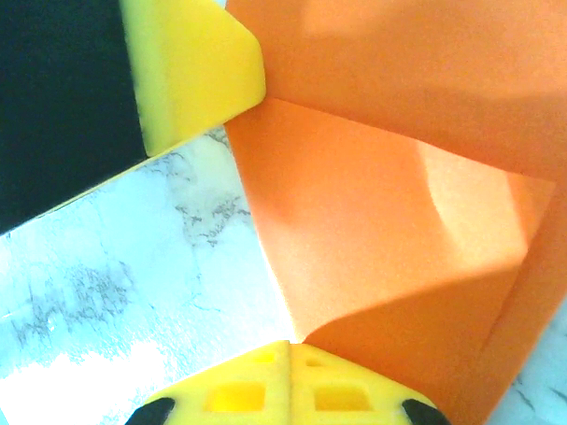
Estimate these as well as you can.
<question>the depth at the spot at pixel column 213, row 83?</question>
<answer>That's 7.4cm.</answer>
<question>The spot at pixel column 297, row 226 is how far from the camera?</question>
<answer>9.0cm from the camera.</answer>
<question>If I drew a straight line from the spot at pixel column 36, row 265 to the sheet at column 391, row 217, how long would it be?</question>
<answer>About 18.9cm apart.</answer>
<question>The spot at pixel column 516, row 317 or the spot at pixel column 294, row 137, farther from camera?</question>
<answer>It would be the spot at pixel column 294, row 137.</answer>
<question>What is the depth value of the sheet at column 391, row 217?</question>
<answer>7.6cm, roughly.</answer>
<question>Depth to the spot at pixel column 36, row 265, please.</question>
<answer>Around 18.9cm.</answer>
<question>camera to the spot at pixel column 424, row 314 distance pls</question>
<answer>Roughly 7.4cm from the viewpoint.</answer>
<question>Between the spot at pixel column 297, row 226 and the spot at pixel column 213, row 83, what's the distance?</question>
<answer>Roughly 3.8cm.</answer>
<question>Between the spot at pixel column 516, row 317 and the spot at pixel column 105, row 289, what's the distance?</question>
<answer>Close to 14.3cm.</answer>
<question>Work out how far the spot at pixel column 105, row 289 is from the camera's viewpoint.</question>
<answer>Its depth is about 14.9cm.</answer>
